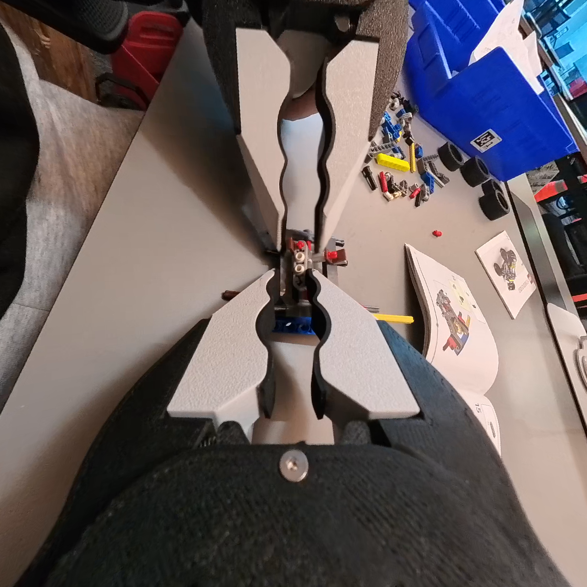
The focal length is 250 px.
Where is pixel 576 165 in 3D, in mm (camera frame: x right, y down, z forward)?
(1671, -756, 1452)

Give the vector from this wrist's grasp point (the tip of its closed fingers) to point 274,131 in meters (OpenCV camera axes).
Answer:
(-0.010, -0.067, -0.029)

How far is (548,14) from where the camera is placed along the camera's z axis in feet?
7.687

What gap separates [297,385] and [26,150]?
0.629ft

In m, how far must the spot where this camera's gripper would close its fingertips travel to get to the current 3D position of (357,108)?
0.089

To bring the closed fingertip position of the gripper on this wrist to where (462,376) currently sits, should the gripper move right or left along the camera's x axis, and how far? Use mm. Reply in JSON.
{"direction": "right", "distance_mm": 149}

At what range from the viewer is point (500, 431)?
0.237 metres

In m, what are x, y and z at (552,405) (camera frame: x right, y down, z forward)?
(0.328, 0.142, 0.312)

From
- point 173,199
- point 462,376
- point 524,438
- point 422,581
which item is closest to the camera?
point 422,581

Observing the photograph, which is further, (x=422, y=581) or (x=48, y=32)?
(x=48, y=32)

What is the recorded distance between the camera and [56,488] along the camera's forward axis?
0.290 feet

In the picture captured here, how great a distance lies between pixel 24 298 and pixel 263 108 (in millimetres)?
164

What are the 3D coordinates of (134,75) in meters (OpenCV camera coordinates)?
(-0.454, -0.624, 0.705)

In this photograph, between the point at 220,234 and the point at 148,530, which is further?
the point at 220,234

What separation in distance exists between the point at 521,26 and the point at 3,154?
3.594m

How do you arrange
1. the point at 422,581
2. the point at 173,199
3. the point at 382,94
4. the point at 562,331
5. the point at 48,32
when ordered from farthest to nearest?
1. the point at 48,32
2. the point at 562,331
3. the point at 173,199
4. the point at 382,94
5. the point at 422,581

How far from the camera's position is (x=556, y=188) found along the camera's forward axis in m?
2.427

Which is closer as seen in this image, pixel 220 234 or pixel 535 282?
pixel 220 234

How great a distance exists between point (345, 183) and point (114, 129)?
8.06 inches

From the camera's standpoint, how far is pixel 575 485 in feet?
0.917

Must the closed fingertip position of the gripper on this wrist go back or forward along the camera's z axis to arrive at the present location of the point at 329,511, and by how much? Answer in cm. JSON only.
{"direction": "back", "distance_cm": 10.9}

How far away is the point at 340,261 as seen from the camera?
16.3cm

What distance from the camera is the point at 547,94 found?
467mm

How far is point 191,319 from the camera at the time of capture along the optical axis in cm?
12.9

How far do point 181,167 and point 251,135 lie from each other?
56mm

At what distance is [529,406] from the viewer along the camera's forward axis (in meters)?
0.280

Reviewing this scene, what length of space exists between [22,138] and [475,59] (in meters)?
0.608
